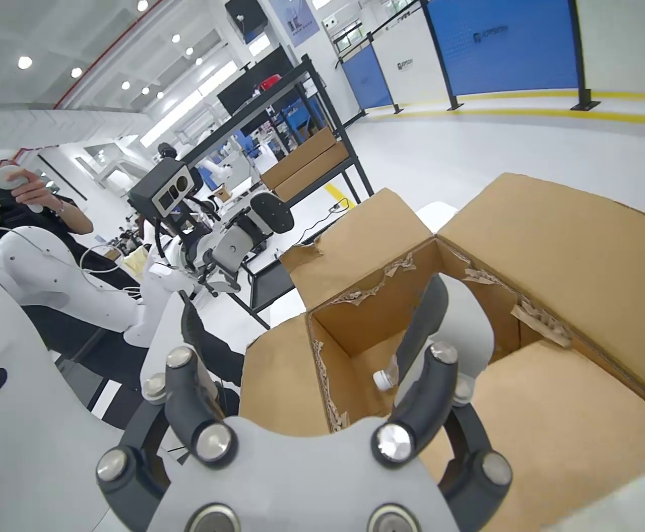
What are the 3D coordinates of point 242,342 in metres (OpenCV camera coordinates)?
(-0.532, 0.553, 1.667)

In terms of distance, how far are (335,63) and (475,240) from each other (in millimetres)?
4458

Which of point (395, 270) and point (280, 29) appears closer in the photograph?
point (395, 270)

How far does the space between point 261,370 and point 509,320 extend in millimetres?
327

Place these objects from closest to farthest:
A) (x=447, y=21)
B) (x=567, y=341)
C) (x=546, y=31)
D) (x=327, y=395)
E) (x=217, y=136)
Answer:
(x=567, y=341), (x=327, y=395), (x=217, y=136), (x=546, y=31), (x=447, y=21)

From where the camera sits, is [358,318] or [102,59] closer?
[358,318]

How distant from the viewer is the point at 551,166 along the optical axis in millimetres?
1333

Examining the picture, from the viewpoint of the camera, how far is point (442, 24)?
2077 mm

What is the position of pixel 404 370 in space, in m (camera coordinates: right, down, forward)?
(0.030, 0.039, 0.087)

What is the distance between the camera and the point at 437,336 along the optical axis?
0.250ft

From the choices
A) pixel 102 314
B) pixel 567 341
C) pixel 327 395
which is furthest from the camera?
pixel 102 314

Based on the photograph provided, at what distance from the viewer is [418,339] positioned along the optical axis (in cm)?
8.4

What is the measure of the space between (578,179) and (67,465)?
2046 millimetres

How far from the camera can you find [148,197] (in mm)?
256

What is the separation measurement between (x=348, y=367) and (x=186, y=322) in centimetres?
37.5

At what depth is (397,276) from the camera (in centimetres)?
39.2

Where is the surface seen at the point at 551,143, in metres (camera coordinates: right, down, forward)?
(1.481, -0.766, 1.459)

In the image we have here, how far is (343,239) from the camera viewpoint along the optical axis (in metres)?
0.414

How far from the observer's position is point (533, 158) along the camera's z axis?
1.449 metres

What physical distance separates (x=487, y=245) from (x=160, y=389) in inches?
13.31

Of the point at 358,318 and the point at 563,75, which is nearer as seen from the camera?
the point at 358,318

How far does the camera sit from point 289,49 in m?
3.335

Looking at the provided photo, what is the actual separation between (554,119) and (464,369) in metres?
2.466
